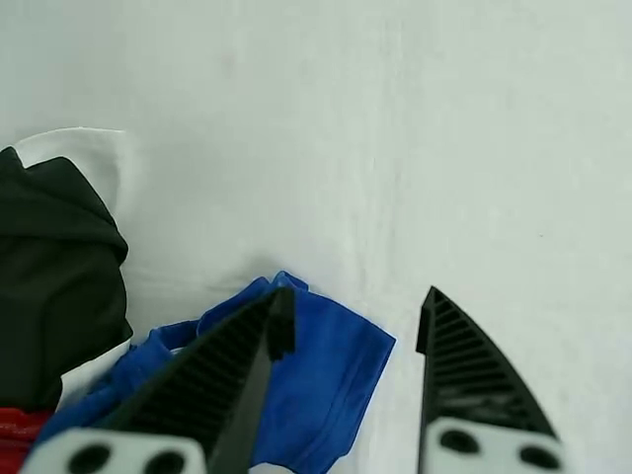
Operator: Need the closer of the point at (x=86, y=185) and the point at (x=231, y=171) to the camera.
A) the point at (x=86, y=185)
B) the point at (x=231, y=171)
Robot: A
Operator: Need the closer of the point at (x=580, y=164) and the point at (x=183, y=251) to the camera.
A) the point at (x=183, y=251)
B) the point at (x=580, y=164)
Robot: B
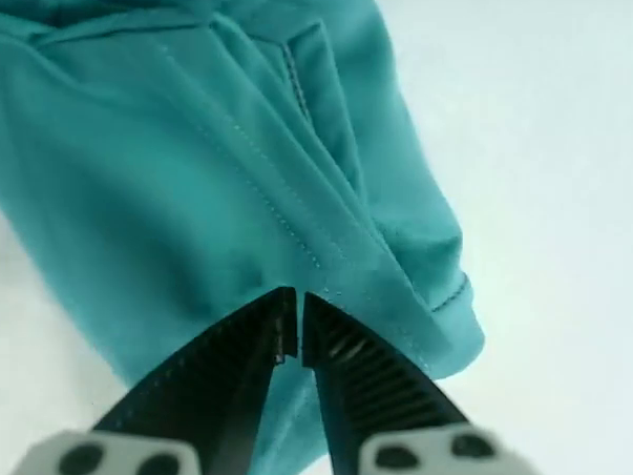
Operator: Need the closer of the point at (x=126, y=31) and the point at (x=498, y=203) to the camera.
A) the point at (x=498, y=203)
B) the point at (x=126, y=31)
Robot: B
Operator: Need the closer of the point at (x=359, y=333) and the point at (x=218, y=223) to the camera.
A) the point at (x=218, y=223)
B) the point at (x=359, y=333)
Robot: B
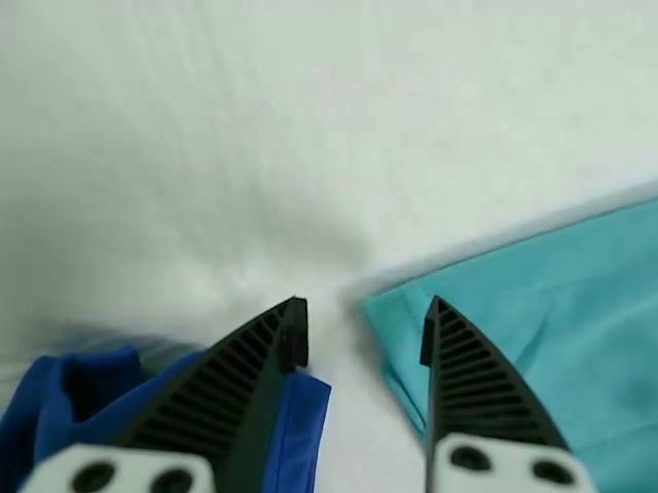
Operator: Need the closer of the point at (x=591, y=271) and the point at (x=321, y=437) to the camera.
A) the point at (x=321, y=437)
B) the point at (x=591, y=271)
Robot: B
Operator: Need the closer of the point at (x=483, y=141) and the point at (x=305, y=399) to the camera.
A) the point at (x=305, y=399)
B) the point at (x=483, y=141)
Robot: B
